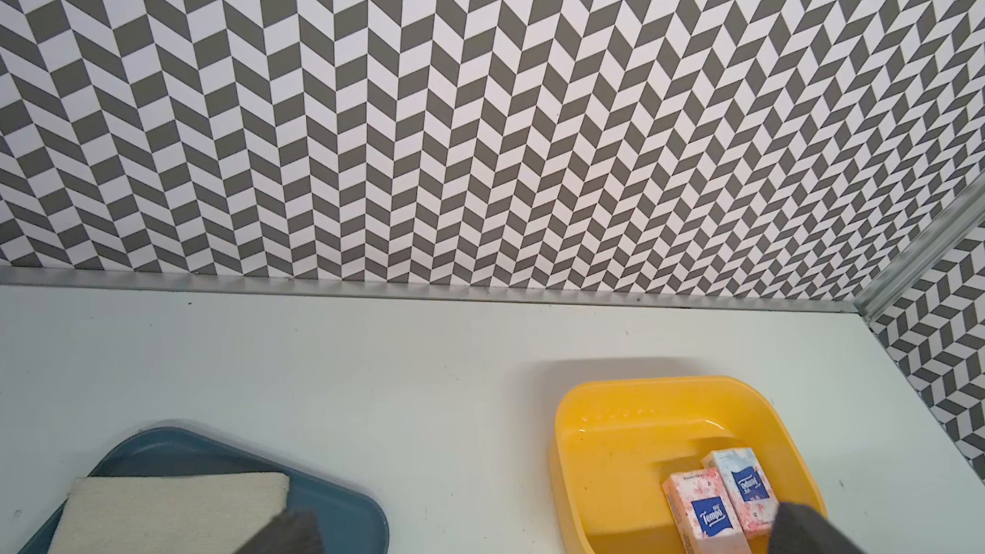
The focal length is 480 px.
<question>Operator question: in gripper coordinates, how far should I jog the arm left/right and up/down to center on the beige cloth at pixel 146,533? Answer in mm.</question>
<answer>You'd move 260 mm left and 243 mm down.</answer>
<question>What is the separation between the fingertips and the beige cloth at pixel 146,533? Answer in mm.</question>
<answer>Around 386 mm, I'd say.</answer>
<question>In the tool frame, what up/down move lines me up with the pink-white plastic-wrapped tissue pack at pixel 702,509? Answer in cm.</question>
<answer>Shift 31.4 cm down.</answer>
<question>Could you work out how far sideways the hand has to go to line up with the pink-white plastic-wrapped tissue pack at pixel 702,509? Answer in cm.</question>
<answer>Estimate: 17.4 cm right.</answer>
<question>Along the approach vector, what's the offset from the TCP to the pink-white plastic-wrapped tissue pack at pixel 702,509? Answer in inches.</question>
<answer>About 8.6 in along the axis.</answer>
